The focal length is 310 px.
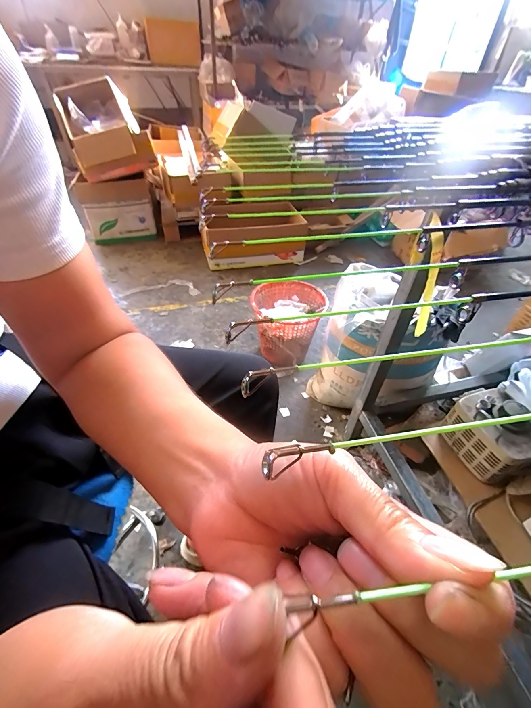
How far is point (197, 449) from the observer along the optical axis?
6.65 inches

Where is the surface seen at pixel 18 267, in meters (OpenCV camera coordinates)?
(-0.156, -0.055, 0.195)

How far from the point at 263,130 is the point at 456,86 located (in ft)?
3.835

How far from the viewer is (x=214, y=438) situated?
0.173 m

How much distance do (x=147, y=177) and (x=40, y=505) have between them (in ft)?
6.375

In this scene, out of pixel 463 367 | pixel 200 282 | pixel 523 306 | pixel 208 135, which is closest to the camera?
pixel 463 367

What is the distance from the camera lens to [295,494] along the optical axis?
0.392 ft

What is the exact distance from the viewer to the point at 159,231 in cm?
187.8

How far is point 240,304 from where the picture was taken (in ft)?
4.882

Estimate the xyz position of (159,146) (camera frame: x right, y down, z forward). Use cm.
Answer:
(-65.0, -127.8, 190.9)

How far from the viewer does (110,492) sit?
1.295 feet

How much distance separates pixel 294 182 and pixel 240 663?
197.9 centimetres

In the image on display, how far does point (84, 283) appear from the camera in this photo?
9.38 inches

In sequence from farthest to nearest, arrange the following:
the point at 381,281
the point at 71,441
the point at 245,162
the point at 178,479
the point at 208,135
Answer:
1. the point at 208,135
2. the point at 245,162
3. the point at 381,281
4. the point at 71,441
5. the point at 178,479

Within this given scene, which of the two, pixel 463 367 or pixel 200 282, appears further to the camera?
pixel 200 282

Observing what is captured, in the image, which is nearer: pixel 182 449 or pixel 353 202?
pixel 182 449

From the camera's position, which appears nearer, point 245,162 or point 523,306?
point 523,306

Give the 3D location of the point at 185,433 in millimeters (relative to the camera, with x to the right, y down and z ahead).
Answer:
(-47, 46, 181)

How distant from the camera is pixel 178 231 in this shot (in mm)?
1849

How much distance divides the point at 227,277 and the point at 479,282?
133.3 cm

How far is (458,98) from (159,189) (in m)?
1.857

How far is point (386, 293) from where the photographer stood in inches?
36.64

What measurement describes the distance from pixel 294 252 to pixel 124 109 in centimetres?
111.3
